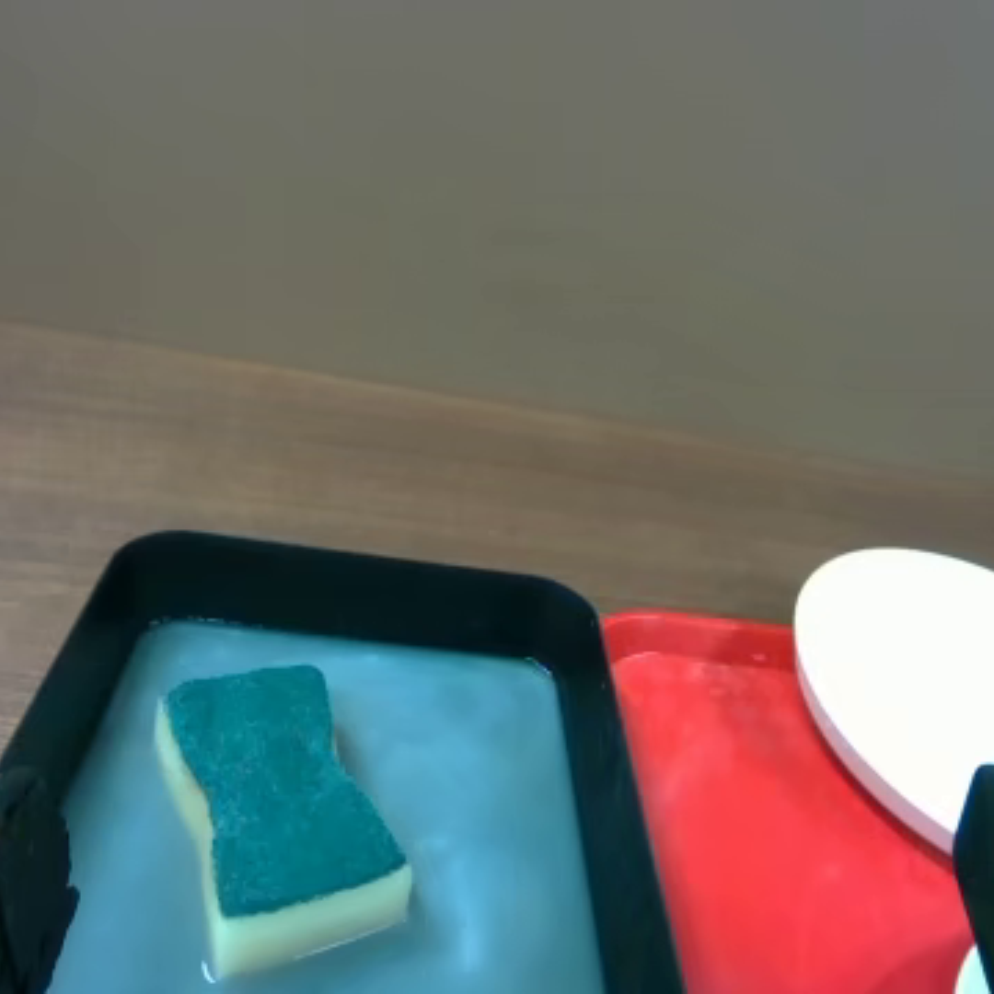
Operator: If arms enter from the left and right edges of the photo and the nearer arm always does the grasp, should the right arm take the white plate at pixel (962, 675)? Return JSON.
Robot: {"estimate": "yes"}
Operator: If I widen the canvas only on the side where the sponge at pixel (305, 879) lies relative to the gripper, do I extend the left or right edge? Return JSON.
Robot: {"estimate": "left"}
